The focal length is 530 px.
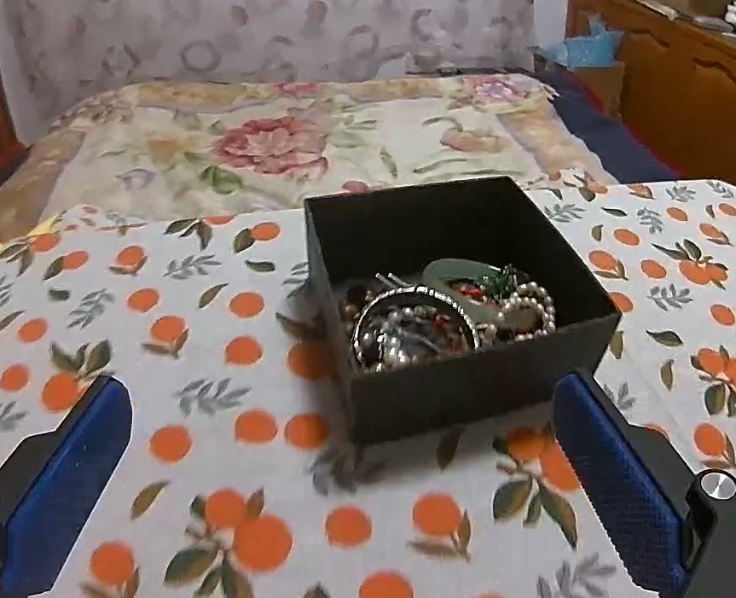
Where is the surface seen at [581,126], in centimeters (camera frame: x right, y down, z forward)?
(53.9, -41.4, 118.3)

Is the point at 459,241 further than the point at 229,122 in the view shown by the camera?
No

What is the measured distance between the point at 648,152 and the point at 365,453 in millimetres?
1130

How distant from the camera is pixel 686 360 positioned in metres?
0.274

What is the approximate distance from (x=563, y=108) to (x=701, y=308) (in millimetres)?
1105

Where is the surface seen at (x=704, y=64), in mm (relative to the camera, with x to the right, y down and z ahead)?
(1102, -706, 1307)

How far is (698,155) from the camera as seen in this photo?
56.72 inches

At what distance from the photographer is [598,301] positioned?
23.9 centimetres

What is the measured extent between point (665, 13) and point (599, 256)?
166.1cm

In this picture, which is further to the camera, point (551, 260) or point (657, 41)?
point (657, 41)

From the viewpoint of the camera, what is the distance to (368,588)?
18.9cm

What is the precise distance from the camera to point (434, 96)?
4.305 ft

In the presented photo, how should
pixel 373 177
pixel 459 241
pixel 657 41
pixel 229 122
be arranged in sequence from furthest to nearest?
1. pixel 657 41
2. pixel 229 122
3. pixel 373 177
4. pixel 459 241

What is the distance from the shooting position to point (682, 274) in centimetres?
33.2

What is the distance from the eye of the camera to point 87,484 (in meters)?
0.088

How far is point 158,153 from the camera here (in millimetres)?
1035

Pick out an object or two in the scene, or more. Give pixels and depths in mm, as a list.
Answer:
- black box (460,303): 262 mm
- orange-print cloth (217,546): 198 mm

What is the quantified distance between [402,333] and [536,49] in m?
2.152
